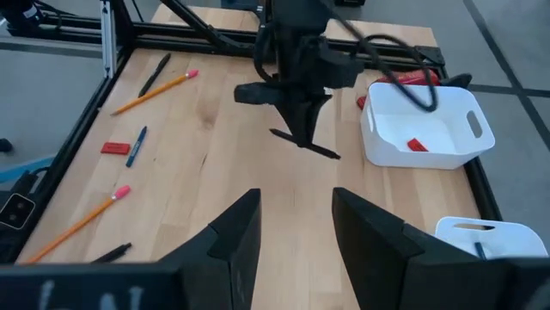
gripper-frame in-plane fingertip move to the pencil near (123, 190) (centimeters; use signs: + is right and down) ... [-26, 16]
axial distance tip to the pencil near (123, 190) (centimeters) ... 31
